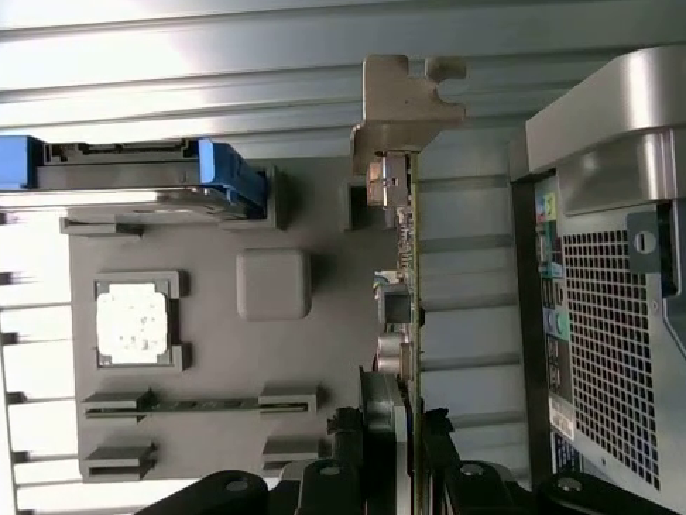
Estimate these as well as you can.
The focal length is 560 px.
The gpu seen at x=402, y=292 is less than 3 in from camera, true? No
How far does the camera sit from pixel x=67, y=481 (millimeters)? Approximately 377 mm
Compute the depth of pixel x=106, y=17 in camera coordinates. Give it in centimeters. Approximately 37.2 cm
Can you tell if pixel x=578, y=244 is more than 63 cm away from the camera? No
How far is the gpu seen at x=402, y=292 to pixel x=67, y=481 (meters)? Approximately 0.330 m
